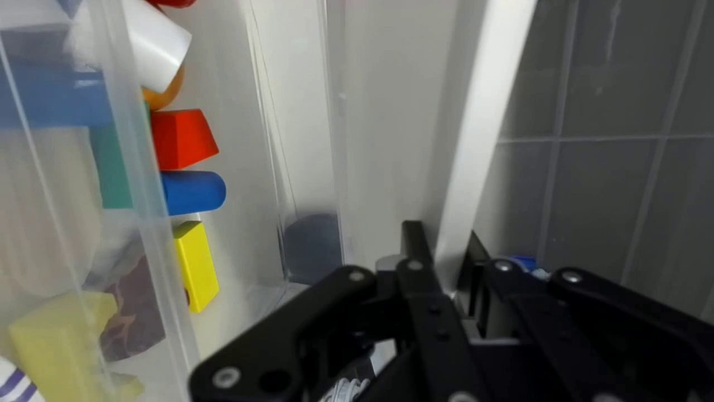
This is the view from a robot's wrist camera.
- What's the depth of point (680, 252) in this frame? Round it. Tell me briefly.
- Point (680, 252) sits about 48 centimetres away.
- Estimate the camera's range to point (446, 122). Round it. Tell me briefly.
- Maybe 13 centimetres.
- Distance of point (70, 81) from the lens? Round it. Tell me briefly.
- It's 18 centimetres away.
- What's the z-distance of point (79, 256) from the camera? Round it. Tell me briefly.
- 21 centimetres from the camera.
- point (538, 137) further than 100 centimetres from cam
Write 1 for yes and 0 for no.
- 0
